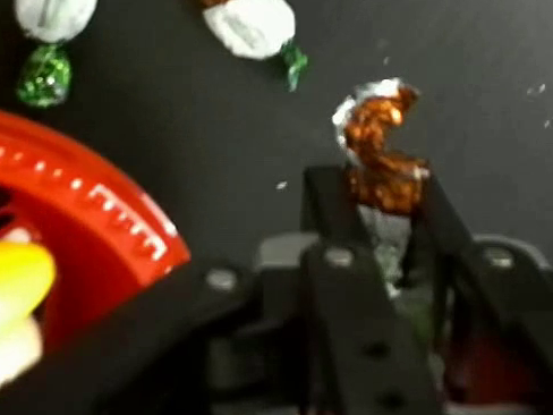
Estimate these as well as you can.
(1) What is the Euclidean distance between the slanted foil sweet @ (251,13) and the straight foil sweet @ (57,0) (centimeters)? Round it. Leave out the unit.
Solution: 5
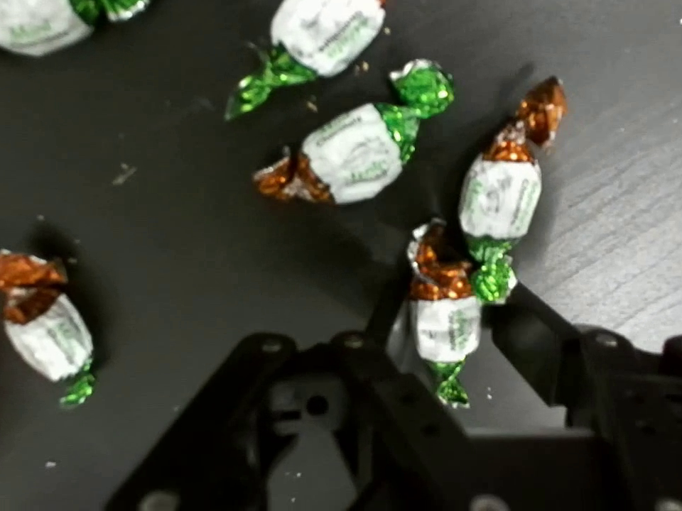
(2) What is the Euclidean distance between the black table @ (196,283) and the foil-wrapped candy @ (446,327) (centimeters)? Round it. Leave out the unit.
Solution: 8
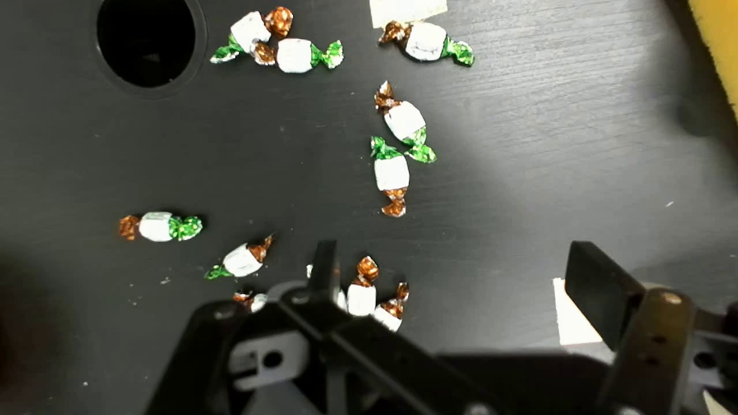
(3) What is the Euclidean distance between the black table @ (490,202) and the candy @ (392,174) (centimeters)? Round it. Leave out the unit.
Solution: 7
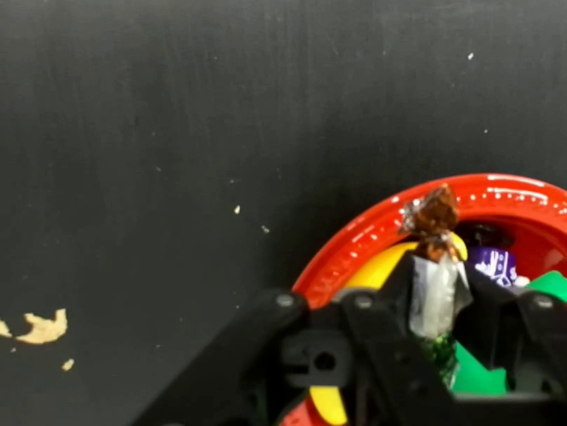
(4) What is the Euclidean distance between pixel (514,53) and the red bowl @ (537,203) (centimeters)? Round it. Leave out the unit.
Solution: 8
